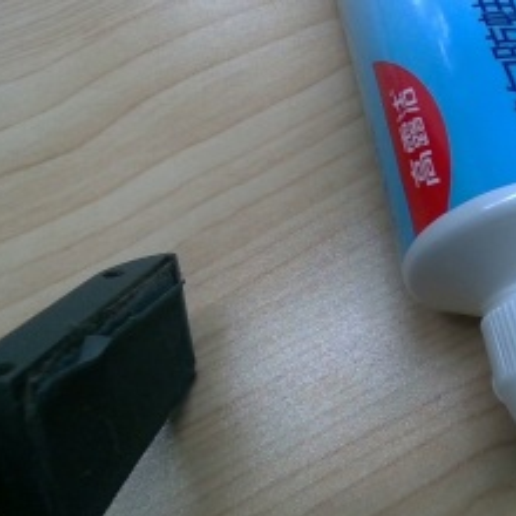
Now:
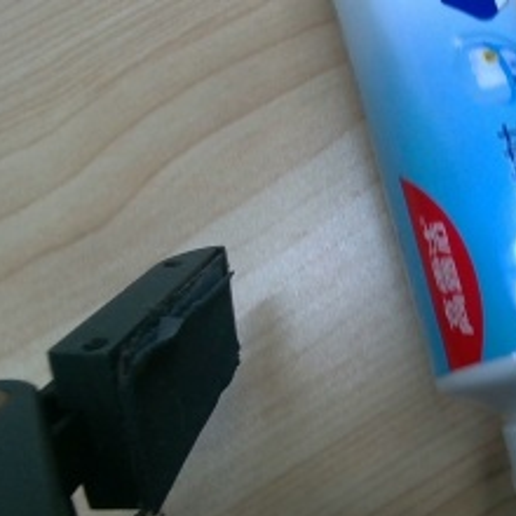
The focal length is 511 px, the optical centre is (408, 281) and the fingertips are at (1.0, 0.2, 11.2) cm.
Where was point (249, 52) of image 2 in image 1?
[246, 8]
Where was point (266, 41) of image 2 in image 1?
out of view
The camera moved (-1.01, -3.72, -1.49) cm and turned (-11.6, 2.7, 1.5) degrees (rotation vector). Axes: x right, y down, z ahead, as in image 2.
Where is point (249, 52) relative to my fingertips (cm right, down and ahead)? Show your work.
Same point in image 1: (246, 8)
Lens distortion: small
Corrected for the turn = (246, 8) rotated by (11.6, -2.7, -1.5) degrees = (183, -145)
Shift in y = -145 - 52 = -197 px
Pixels from centre = -145 - 281 = -426 px
Depth = (focal length × move down - pixels from centre × move ahead) / shift = (511 × (-3.72) - (-426) × (-1.49)) / (-197) = (-1900.92 - 634.74) / (-197) = -2535.66 / (-197) = 12.9 cm
Right of the camera = (x - centre x) × depth / focal length = (249 - 408) × 12.9 / 511 = -4.0 cm
Down from the camera = (y - centre y) × depth / focal length = (52 - 281) × 12.9 / 511 = -5.8 cm
From the fingertips = (right, down, depth) - fingertips = (-4.0, -5.8, 12.9) - (1.0, 0.2, 11.2) = (-5.0, -6.0, 1.7) cm
Would closing now pinch that exact spot? no
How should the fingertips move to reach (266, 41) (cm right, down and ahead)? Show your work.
Same point in image 1: out of view, so can't triangulate
Depth by eye ≈ 12.8 cm
Right of the camera = (x - centre x) × depth / focal length = (266 - 408) × 12.8 / 511 = -3.6 cm
Down from the camera = (y - centre y) × depth / focal length = (41 - 281) × 12.8 / 511 = -6.0 cm
From the fingertips = (right, down, depth) - fingertips = (-3.6, -6.0, 12.8) - (1.0, 0.2, 11.2) = (-4.6, -6.2, 1.6) cm
Would closing now pinch that exact spot? no
